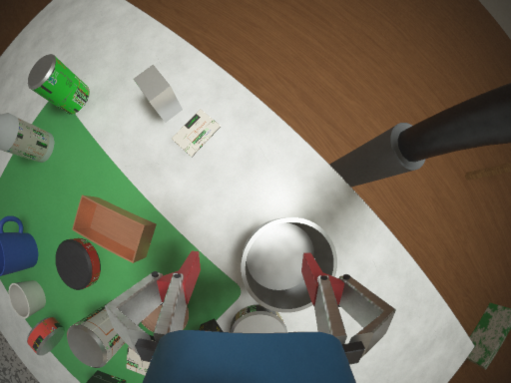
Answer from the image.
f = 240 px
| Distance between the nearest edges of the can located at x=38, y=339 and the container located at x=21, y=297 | 29 mm |
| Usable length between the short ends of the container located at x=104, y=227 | 112 mm |
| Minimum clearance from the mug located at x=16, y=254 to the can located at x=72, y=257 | 81 mm |
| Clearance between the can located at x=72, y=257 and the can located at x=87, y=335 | 40 mm |
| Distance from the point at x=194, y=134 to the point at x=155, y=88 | 95 mm |
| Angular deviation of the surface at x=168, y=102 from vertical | 0 degrees |
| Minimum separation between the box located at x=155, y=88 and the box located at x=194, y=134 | 25 mm |
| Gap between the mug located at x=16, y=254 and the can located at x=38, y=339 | 100 mm |
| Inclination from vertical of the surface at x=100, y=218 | 90 degrees |
